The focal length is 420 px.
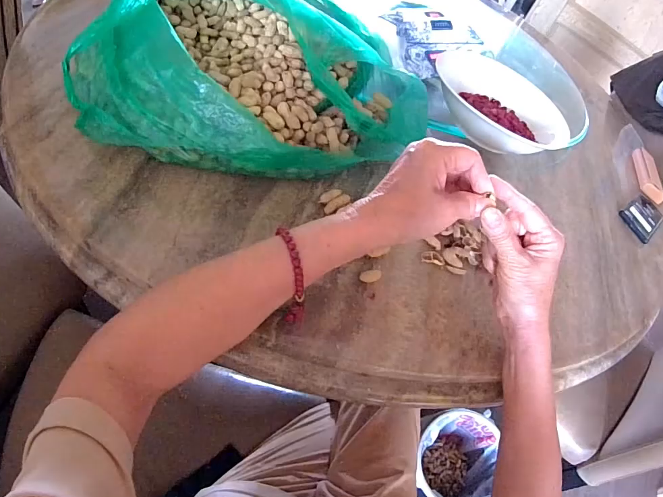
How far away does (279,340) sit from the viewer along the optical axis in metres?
0.328

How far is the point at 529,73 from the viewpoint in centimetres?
75.2

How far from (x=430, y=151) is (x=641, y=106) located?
1278mm

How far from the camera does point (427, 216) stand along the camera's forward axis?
0.948 feet

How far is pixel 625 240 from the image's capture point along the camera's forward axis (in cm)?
53.9

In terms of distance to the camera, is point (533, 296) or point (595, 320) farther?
point (595, 320)

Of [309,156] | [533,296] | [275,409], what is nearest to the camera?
[533,296]

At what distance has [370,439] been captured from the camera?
48.9cm

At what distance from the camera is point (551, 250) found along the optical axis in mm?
310

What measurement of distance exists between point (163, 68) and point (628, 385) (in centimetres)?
103.7

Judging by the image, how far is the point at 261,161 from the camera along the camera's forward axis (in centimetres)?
37.7

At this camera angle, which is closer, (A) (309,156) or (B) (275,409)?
(A) (309,156)

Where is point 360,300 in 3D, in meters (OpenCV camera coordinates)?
(0.025, 0.045, 0.361)

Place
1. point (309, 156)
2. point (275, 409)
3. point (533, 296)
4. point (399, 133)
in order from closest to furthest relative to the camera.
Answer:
1. point (533, 296)
2. point (309, 156)
3. point (399, 133)
4. point (275, 409)

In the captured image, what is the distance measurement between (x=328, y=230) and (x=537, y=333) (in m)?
0.195

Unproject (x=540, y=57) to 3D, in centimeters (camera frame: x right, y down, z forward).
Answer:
(48.3, -47.1, 82.8)

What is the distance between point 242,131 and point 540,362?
0.328 m

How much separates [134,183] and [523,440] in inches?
17.13

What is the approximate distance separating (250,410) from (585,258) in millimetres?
524

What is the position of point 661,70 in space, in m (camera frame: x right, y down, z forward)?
(1.089, -0.639, 0.982)

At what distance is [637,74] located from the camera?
1.080m

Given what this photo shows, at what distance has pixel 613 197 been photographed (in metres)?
0.601
